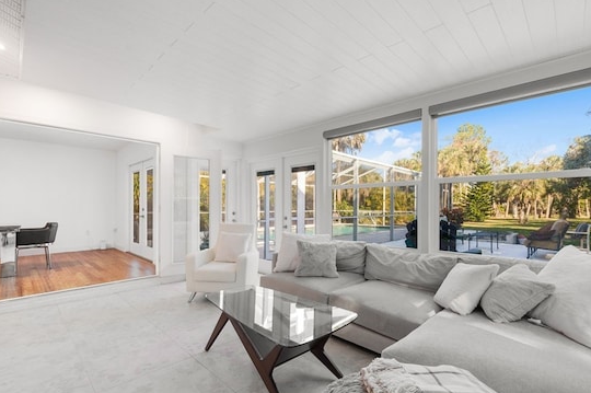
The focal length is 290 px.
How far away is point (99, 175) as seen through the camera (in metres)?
7.18

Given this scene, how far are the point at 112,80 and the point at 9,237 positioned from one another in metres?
3.51

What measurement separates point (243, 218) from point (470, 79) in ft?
14.0

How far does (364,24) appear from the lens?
2.02m

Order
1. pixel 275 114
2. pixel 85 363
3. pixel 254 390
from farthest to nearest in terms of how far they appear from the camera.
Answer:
pixel 275 114, pixel 85 363, pixel 254 390

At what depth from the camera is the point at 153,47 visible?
7.98ft

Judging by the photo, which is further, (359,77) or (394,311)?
(359,77)

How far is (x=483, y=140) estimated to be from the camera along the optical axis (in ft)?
9.43

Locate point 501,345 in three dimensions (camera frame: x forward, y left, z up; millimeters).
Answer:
(1438, -1094, -788)

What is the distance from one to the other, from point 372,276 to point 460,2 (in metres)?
2.31

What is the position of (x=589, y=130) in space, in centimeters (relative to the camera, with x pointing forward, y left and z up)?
(230, -245, 55)

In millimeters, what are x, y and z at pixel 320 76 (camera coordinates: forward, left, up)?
(2842, -247, 1156)

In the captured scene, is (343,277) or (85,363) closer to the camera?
(85,363)

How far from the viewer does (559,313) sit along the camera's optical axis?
156cm

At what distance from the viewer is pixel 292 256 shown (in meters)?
3.22

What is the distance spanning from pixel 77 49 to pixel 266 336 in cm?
269

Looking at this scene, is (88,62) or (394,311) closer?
(394,311)

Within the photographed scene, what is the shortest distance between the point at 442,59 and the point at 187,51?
213 centimetres

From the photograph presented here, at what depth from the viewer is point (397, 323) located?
1.99 meters

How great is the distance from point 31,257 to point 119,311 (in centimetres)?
462

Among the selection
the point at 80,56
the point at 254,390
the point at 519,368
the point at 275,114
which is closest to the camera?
the point at 519,368

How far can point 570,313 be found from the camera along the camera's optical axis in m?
1.51

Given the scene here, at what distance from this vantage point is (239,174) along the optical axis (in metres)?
5.75
